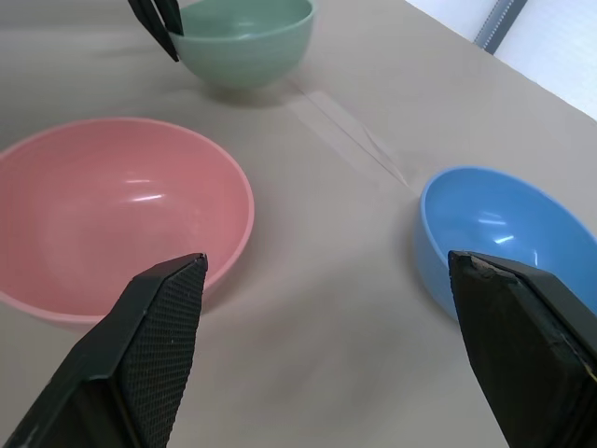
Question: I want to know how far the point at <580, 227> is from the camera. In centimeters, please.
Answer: 26.2 centimeters

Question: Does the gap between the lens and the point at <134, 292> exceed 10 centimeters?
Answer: no

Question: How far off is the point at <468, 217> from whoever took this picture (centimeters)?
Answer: 28.6 centimeters

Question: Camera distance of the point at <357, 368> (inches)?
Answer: 8.6 inches

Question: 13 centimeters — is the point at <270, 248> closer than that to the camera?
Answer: no

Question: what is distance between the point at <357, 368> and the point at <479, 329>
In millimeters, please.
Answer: 150 millimeters

